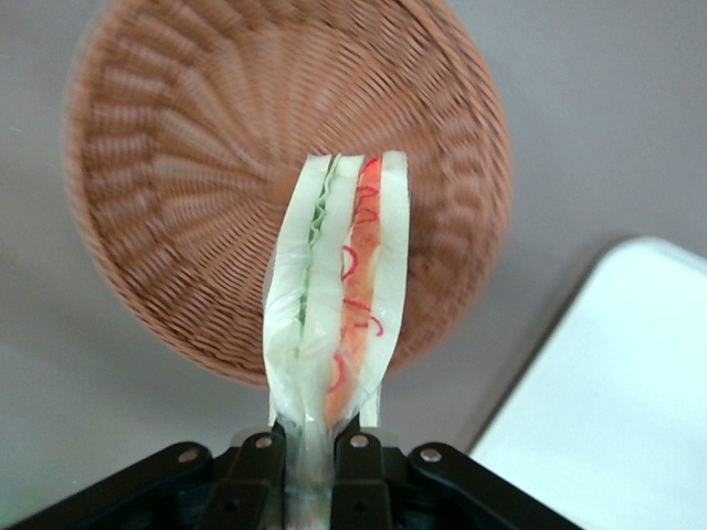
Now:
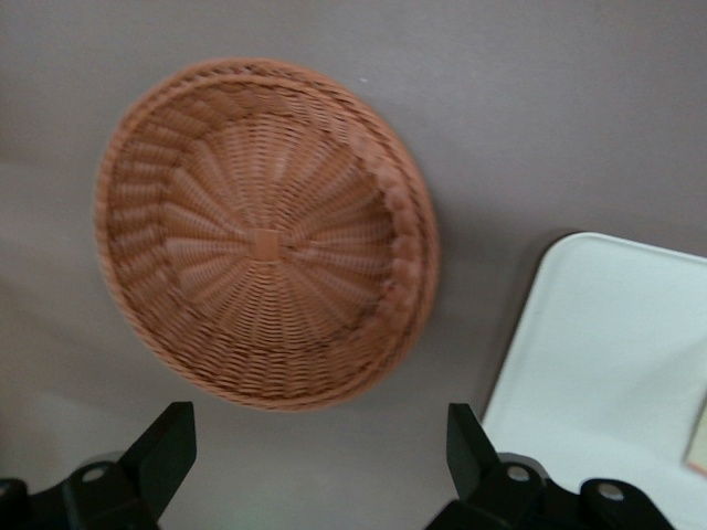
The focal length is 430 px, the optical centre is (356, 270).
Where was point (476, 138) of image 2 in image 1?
[562, 110]
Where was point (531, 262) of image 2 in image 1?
[584, 264]
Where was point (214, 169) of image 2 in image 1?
[238, 79]
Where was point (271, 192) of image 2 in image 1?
[307, 121]
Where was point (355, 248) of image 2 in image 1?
hidden
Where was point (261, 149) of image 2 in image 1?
[306, 66]
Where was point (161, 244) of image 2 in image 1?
[148, 161]
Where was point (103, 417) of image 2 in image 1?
[27, 363]
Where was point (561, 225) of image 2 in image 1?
[626, 226]
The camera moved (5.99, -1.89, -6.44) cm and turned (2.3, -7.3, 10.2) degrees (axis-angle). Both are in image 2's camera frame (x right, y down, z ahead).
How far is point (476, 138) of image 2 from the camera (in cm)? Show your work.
Same point in image 1: (562, 110)
Lens distortion: small
Without the rotation = (562, 110) rotated by (-2.3, 7.3, -10.2) degrees = (597, 79)
Disparity in x = 597 - 476 = 121 px
Pixels from centre = 597 - 356 = 241 px
Depth = (focal length * move right - pixels from centre * move ahead) / disparity = (430 * 5.99 - 241 * (-6.44)) / 121 = (2575.7 - (-1552.04)) / 121 = 4127.74 / 121 = 34.1 cm
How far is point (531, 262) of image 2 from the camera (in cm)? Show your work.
Same point in image 1: (584, 264)
Lens distortion: small
Without the rotation = (584, 264) rotated by (-2.3, 7.3, -10.2) degrees = (655, 233)
Disparity in x = 655 - 531 = 124 px
Pixels from centre = 655 - 356 = 299 px
Depth = (focal length * move right - pixels from centre * move ahead) / disparity = (430 * 5.99 - 299 * (-6.44)) / 124 = (2575.7 - (-1925.56)) / 124 = 4501.26 / 124 = 36.3 cm
